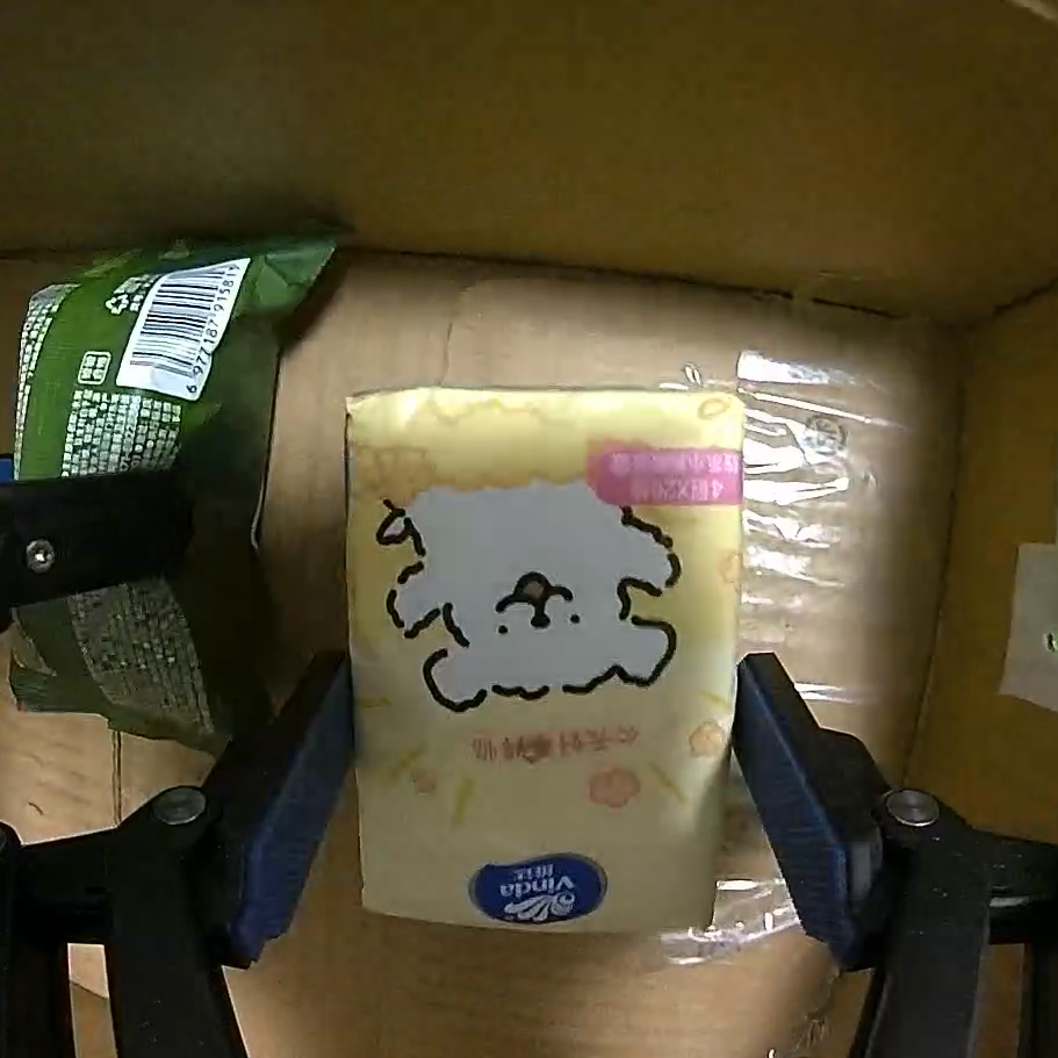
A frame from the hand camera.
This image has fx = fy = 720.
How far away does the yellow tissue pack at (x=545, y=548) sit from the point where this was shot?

Around 11.1 centimeters

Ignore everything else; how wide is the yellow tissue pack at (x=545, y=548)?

Around 6.1 centimeters

